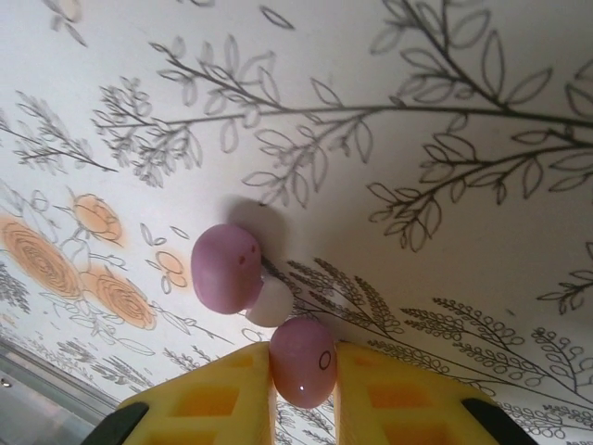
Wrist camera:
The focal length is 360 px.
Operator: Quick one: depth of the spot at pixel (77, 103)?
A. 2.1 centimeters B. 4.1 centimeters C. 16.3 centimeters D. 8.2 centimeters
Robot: D
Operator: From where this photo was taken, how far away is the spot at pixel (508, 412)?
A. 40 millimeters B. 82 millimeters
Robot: B
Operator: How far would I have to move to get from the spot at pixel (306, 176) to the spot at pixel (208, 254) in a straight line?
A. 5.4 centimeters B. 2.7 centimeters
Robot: B
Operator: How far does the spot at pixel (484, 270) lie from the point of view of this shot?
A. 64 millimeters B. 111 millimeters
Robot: A
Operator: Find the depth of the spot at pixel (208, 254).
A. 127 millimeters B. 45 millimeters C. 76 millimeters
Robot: C
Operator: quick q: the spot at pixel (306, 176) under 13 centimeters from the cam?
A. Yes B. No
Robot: A
